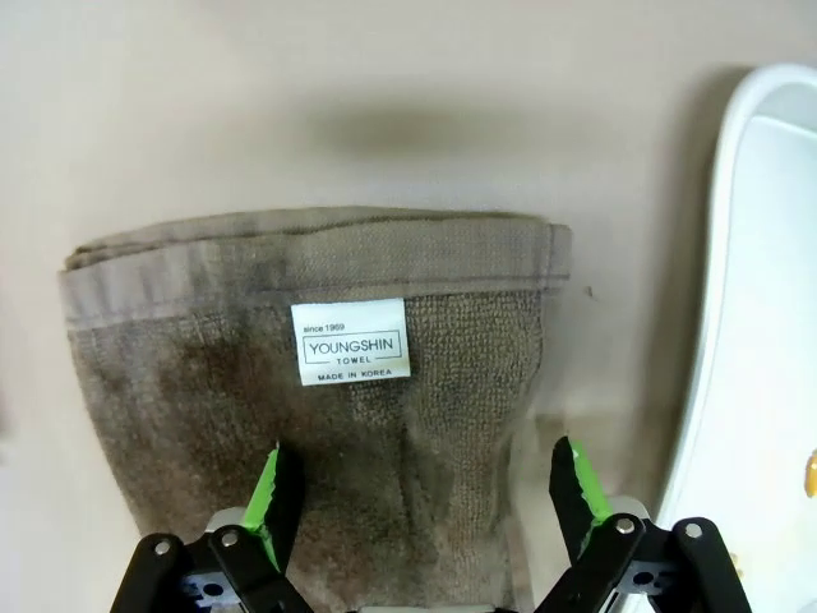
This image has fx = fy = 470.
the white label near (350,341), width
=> 3.1 centimeters.
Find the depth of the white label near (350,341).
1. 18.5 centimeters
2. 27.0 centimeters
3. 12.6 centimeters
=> 3. 12.6 centimeters
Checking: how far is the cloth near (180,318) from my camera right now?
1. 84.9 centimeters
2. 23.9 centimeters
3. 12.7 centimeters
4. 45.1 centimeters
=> 3. 12.7 centimeters
